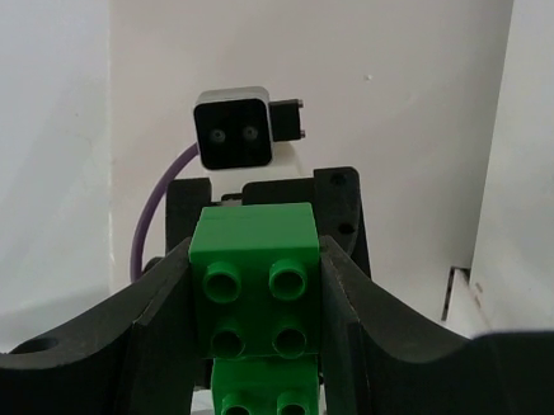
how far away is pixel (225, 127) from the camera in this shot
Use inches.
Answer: 11.1 in
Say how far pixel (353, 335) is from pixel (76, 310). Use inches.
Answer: 36.5 in
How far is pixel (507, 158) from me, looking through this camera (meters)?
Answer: 0.579 m
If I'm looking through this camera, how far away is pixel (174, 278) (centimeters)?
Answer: 10.9 cm
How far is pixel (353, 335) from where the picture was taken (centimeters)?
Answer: 7.8 cm
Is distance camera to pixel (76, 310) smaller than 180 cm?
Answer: yes
